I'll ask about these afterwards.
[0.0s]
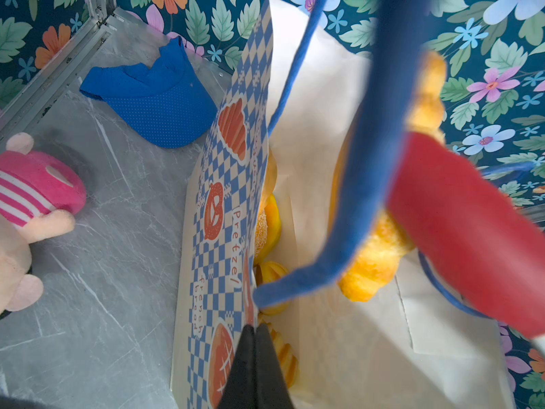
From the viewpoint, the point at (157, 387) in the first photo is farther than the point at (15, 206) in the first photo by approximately 5.7 centimetres.
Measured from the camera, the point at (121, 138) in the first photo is 34.8 centimetres away.
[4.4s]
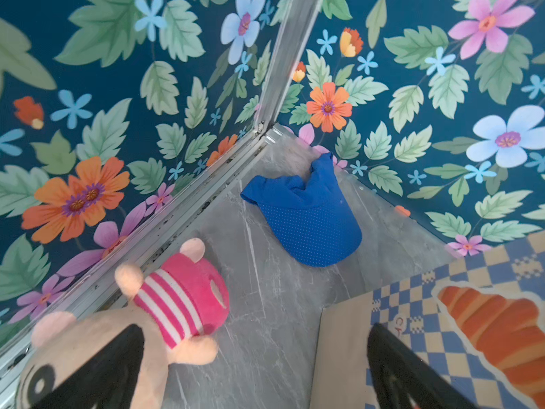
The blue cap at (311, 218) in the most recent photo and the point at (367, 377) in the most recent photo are 19.7 centimetres apart.
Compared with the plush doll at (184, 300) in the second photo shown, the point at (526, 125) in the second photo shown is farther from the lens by 13.1 centimetres.
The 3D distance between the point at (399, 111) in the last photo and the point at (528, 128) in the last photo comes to 16.2 centimetres.
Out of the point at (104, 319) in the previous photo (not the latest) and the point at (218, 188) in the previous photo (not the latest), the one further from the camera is the point at (104, 319) in the previous photo (not the latest).
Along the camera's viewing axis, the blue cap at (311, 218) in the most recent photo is 35.8 centimetres out.
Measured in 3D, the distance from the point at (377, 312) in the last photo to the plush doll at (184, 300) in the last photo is 18.9 centimetres.
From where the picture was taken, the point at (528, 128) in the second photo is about 34.2 centimetres away.
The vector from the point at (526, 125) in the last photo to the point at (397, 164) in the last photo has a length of 16.6 centimetres.
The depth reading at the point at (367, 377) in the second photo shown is 20.3 centimetres.
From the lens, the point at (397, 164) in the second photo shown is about 45.6 centimetres away.
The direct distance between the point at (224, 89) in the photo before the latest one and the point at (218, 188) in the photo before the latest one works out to 34.9 centimetres.
